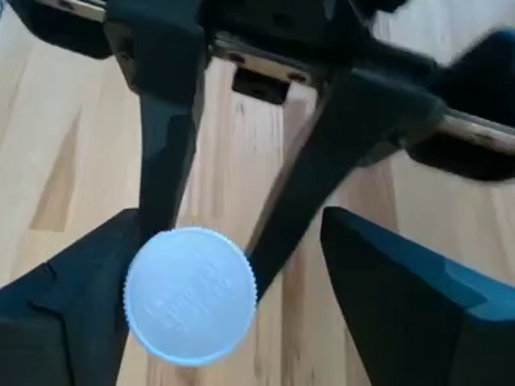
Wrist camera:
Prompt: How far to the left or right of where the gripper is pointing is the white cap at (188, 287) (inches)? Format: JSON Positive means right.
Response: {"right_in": -0.5}

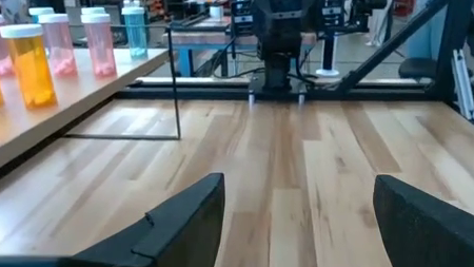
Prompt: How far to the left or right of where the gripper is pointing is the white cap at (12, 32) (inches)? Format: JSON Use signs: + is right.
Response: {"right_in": -8.0}

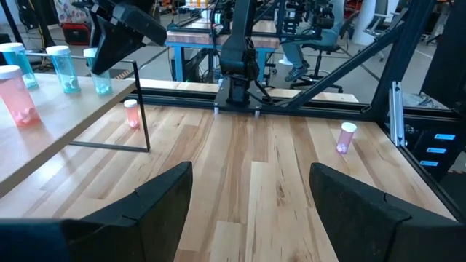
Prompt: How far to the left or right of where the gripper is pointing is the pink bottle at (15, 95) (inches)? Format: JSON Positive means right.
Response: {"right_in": -9.7}

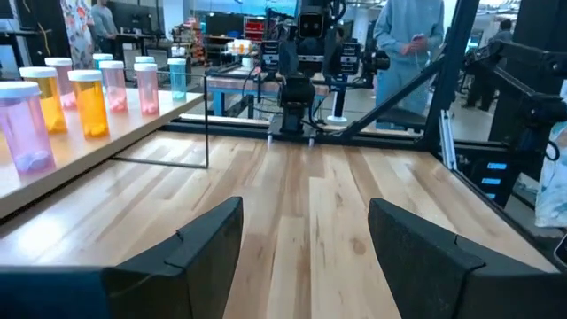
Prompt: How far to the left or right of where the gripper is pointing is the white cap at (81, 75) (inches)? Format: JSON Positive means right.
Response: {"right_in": -7.8}

